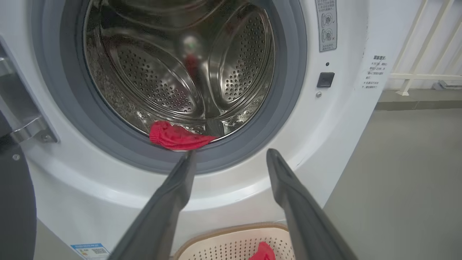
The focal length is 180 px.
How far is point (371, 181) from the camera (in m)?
0.65
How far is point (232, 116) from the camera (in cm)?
33.9
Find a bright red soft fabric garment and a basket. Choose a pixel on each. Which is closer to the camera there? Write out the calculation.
Bright red soft fabric garment: at (169, 135), depth ≈ 32.4 cm
Basket: at (230, 244), depth ≈ 40.0 cm
Comparison: 32.4 < 40.0
Closer to the camera: bright red soft fabric garment
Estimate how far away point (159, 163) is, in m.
0.29
